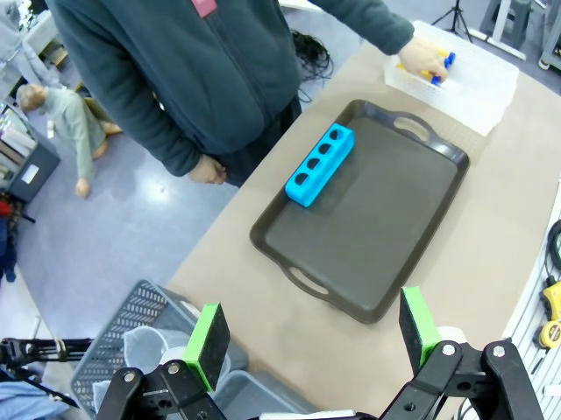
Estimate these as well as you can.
I'd like the distance from the camera to point <139, 166>. [meters] Reply in plain English. Looking through the camera, point <139, 166> is about 1.98 m away.
Would you say point <67, 115> is behind point <464, 231>, depth-wise, from the camera's view? (yes/no) Yes
In three-dimensional space, how far apart are point <46, 146> and point <464, 231> (meters)? Reply in plain English. Straight-line distance, point <46, 146> to point <464, 231>: 2.88 m.
Camera distance of point <46, 146> (meters)? Reply in plain English. Along the camera's viewing axis, point <46, 146> is 2.11 m out.
How far off is point <531, 83> from whoever took this picture (meters)? Reply in plain English. The image puts point <531, 83> at a depth of 0.60 m.
Give me the depth of point <53, 231>. [meters] Reply in plain English. Point <53, 231> appears at a camera distance of 1.99 m.
Where along the depth axis is point <353, 296>, counting from the camera (meters)? Reply in plain English. The depth of point <353, 296> is 0.54 m.
Determine the distance from point <531, 83> to point <67, 115>. [meters] Reply in plain English. Point <67, 115> lies at a distance from point <531, 83> of about 2.44 m.
